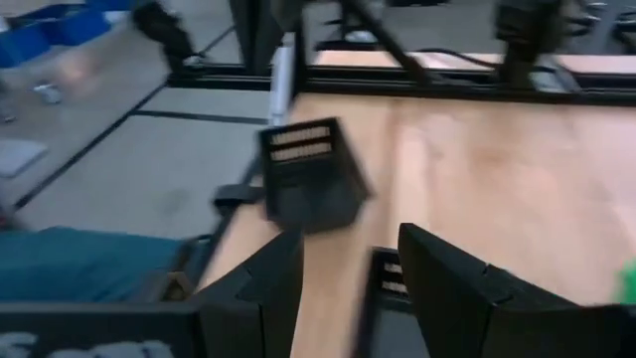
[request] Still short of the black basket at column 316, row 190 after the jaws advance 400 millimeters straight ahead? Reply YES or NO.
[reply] NO
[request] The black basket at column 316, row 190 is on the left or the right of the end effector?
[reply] Left
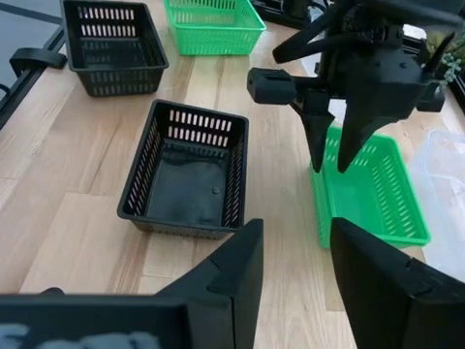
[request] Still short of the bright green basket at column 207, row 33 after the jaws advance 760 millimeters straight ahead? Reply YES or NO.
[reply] NO
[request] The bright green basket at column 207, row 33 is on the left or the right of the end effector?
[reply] Left
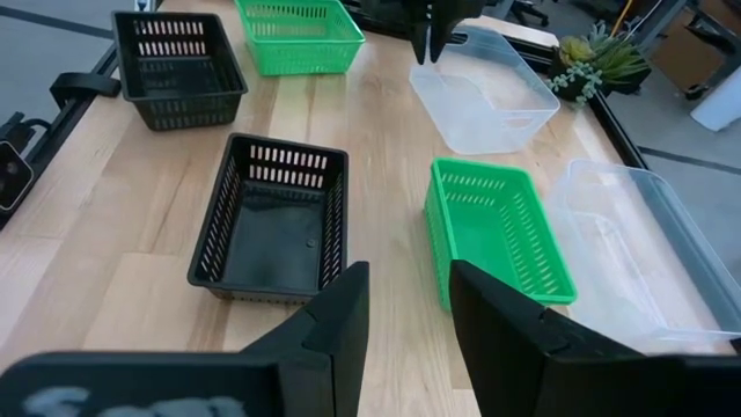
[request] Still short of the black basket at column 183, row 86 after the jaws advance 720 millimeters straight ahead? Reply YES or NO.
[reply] NO
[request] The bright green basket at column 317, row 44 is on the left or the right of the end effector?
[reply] Left
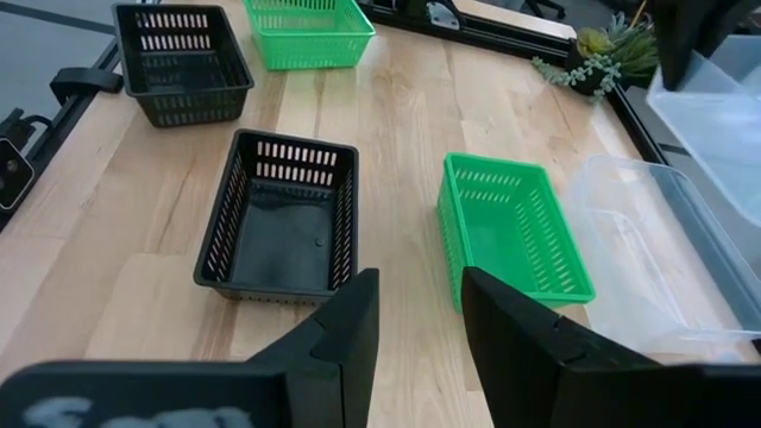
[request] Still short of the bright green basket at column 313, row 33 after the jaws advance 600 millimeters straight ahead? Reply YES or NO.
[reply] NO
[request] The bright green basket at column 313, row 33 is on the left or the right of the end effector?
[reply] Left
